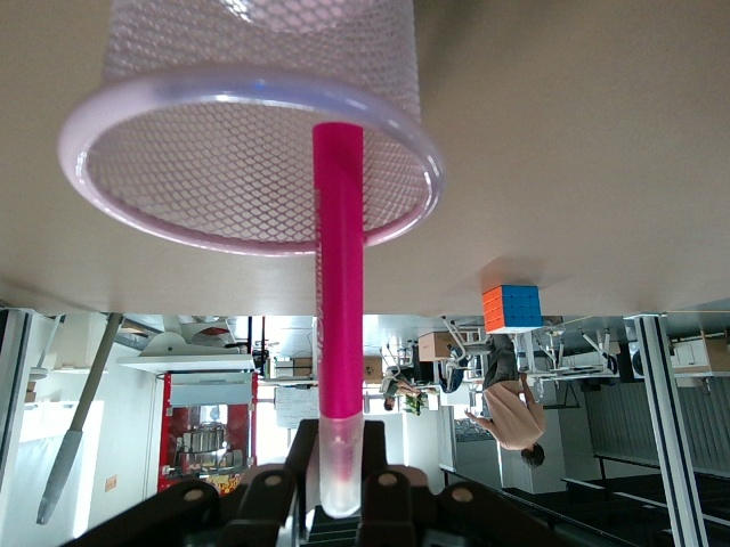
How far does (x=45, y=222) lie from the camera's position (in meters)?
0.343

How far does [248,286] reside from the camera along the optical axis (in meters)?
0.566

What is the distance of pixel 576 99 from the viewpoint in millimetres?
222

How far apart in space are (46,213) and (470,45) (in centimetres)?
32.1

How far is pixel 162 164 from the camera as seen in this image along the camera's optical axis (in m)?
0.124

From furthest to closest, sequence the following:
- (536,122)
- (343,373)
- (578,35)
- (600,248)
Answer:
(600,248), (536,122), (578,35), (343,373)

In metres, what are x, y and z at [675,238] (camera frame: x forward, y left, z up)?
(0.445, -0.312, 0.040)

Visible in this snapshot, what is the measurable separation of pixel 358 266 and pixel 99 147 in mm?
65

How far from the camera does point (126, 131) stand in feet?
0.367

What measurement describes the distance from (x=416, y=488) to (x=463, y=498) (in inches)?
0.64

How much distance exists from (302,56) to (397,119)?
0.020 metres

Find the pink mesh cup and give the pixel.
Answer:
[171, 217]

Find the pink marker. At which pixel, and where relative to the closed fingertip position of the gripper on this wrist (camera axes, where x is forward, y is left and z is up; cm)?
(339,286), offset (-4.8, -0.3, 6.0)

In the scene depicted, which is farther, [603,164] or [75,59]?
[603,164]

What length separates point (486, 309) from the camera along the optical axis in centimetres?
65.8

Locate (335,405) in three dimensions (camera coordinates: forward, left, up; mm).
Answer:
(127, 9, -36)

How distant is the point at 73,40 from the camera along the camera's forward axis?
0.569ft

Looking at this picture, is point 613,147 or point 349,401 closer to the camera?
point 349,401

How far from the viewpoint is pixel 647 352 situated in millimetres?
917
